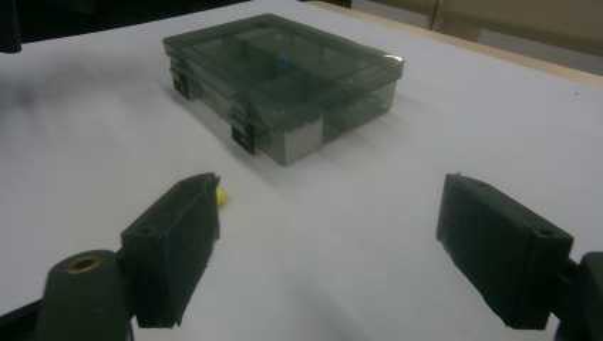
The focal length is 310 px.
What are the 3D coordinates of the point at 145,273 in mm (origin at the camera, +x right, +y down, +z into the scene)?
(-32, 21, 62)

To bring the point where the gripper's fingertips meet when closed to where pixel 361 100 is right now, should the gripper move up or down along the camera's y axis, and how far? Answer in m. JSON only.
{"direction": "up", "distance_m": 0.060}

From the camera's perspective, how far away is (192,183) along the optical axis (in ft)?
0.28

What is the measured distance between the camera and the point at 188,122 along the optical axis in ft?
0.91

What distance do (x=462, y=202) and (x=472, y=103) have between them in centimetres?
25.1

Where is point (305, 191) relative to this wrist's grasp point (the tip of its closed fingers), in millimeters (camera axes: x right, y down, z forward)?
(-6, 7, 100)

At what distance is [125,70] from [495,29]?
1.72m

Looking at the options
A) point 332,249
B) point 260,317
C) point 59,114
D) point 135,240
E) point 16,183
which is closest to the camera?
point 135,240

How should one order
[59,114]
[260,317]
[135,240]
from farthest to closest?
1. [59,114]
2. [260,317]
3. [135,240]

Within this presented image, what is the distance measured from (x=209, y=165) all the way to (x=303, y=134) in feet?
0.25

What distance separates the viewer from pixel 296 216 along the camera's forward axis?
195 mm

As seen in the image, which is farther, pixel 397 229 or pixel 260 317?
pixel 397 229

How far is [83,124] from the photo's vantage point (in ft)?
0.92

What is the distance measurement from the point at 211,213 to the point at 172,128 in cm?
21.0

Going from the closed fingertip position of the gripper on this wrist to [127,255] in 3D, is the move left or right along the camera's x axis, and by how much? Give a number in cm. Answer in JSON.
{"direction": "left", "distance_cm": 4.4}

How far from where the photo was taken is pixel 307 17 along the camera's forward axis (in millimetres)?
509

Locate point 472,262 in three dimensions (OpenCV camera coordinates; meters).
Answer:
(0.046, 0.024, 0.082)

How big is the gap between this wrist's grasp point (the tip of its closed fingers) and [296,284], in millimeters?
73

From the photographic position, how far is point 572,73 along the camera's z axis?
1.265 feet

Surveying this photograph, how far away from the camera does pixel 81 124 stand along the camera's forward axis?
281 mm

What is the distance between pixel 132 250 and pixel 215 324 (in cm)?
10.3

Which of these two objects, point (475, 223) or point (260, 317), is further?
point (260, 317)

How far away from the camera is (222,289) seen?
16.0cm

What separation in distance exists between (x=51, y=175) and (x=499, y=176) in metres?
0.33

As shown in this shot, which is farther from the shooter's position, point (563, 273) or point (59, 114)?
point (59, 114)

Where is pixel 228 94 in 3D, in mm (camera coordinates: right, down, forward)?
(-55, -58, 236)

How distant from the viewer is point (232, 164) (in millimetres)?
235
